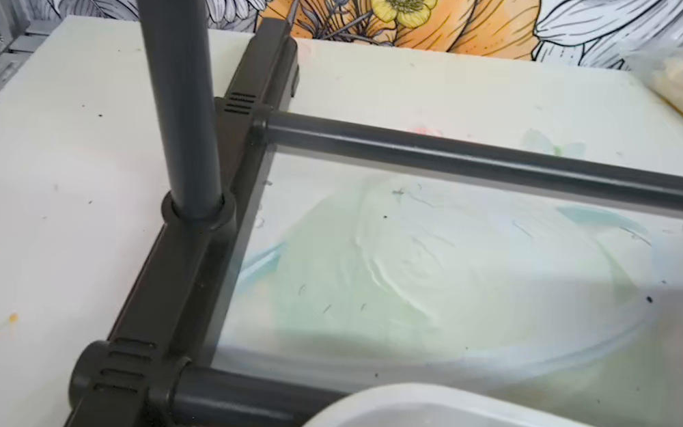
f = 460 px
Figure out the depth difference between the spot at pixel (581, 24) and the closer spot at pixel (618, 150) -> about 7.7 centimetres
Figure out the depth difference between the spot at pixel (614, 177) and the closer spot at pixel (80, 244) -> about 3.9 centimetres
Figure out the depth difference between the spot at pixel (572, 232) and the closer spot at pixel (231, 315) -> about 6.8 centimetres
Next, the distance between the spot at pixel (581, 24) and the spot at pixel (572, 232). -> about 23.5 centimetres
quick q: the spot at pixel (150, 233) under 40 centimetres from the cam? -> yes
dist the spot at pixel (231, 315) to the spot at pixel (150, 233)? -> about 6.7 centimetres
